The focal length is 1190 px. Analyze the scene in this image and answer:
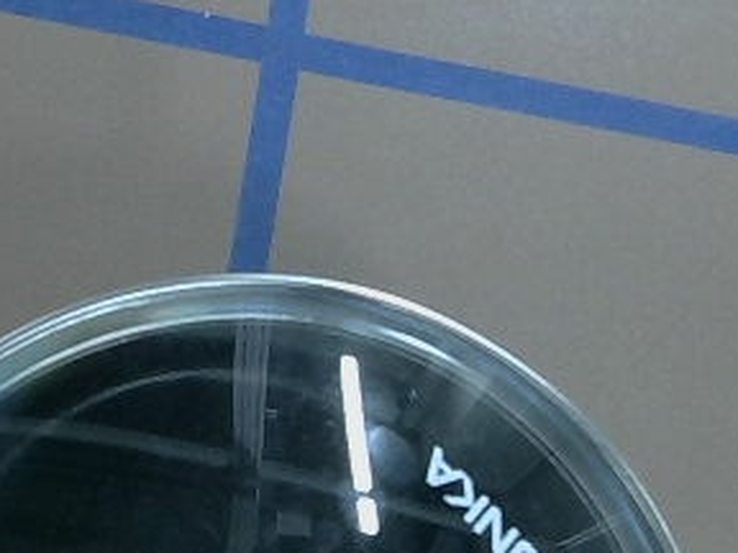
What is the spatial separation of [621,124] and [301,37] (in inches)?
3.54

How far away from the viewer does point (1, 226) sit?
294 millimetres

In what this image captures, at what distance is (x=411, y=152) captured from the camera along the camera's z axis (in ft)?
1.05

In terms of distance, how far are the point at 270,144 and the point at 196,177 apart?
0.070 feet

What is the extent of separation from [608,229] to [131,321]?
160 millimetres

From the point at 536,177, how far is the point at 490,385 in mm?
111

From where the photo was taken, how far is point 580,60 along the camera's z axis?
1.095 feet

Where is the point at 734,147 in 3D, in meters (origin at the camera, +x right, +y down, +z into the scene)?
(0.099, -0.035, 0.340)

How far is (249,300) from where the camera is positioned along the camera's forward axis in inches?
8.47

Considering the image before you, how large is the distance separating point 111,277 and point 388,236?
0.07m

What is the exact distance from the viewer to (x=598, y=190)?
330 millimetres

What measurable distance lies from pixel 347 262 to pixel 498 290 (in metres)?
0.04

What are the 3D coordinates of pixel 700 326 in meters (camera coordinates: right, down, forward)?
(0.089, 0.014, 0.331)

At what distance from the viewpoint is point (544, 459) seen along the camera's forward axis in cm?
23.0

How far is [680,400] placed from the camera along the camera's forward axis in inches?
12.85

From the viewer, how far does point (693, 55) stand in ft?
1.12

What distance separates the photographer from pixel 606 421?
322 millimetres

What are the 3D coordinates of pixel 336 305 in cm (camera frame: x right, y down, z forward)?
(-0.6, 0.6, 22.2)
